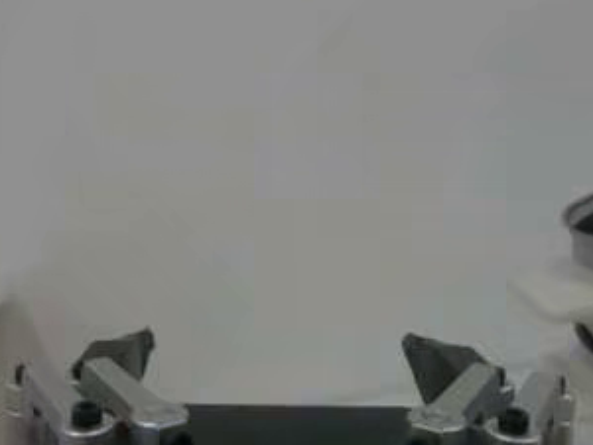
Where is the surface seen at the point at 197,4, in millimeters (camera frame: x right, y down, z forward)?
(-105, -230, 669)

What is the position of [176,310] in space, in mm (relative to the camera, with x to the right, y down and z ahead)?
(-134, 96, 718)

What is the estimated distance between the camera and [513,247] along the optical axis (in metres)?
0.714

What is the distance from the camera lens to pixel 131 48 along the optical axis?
0.673 meters

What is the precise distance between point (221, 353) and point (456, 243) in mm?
284

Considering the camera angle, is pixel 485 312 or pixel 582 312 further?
pixel 485 312

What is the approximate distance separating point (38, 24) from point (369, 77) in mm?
358

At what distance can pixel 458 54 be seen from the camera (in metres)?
0.683

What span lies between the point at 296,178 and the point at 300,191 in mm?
15

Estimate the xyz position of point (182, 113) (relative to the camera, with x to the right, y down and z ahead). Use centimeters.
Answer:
(-12.4, -11.7, 68.5)

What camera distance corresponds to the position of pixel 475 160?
70.0cm

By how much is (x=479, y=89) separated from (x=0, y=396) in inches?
24.88

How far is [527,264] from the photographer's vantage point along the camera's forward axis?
71.7 cm

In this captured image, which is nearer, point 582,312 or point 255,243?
point 582,312

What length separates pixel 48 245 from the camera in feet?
2.309

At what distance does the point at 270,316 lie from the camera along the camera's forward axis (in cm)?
72.1

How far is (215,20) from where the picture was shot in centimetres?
67.1

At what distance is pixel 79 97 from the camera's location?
680 mm

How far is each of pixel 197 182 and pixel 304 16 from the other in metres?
0.209

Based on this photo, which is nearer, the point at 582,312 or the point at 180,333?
the point at 582,312

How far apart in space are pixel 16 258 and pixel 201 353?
9.11 inches
